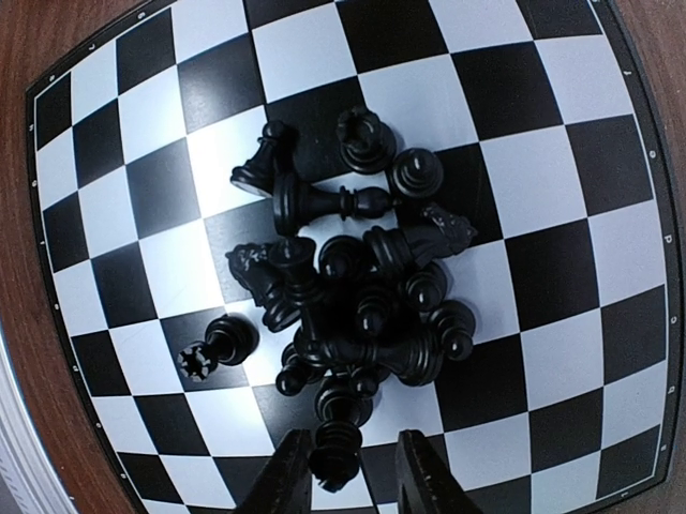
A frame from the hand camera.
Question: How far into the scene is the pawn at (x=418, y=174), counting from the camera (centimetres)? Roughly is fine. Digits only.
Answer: 10

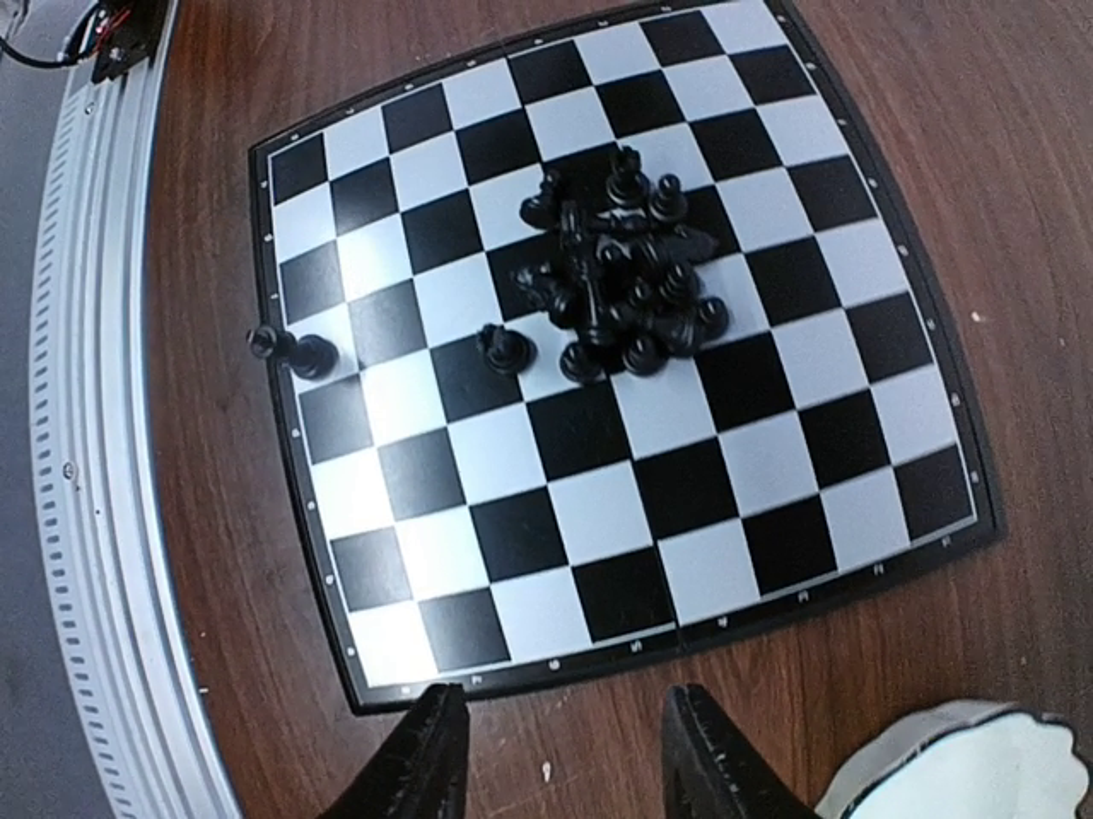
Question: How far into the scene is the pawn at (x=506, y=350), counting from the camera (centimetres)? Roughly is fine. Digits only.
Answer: 21

